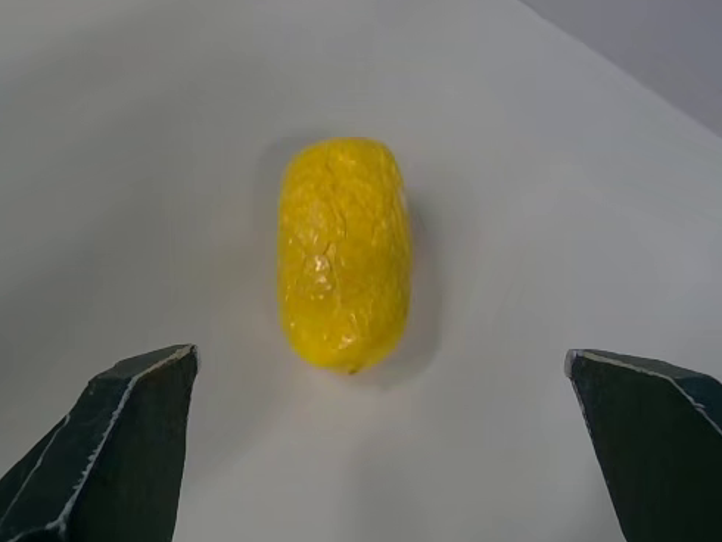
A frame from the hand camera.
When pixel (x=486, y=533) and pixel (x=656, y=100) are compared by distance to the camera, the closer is pixel (x=486, y=533).
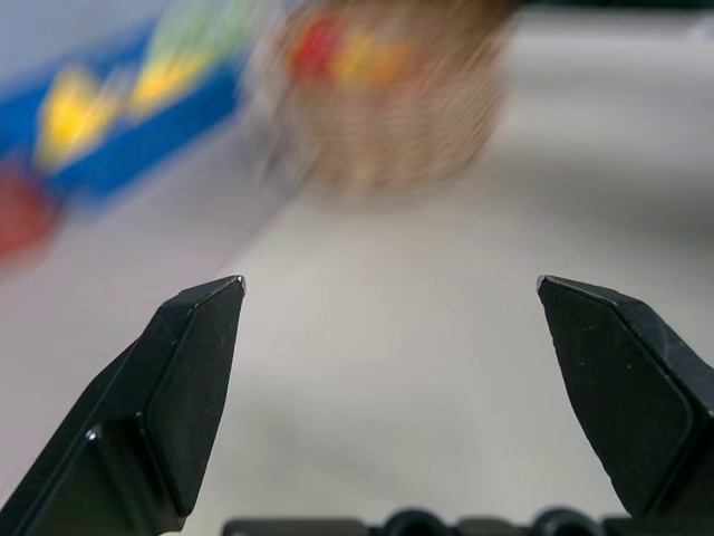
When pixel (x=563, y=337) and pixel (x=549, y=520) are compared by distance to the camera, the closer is pixel (x=549, y=520).
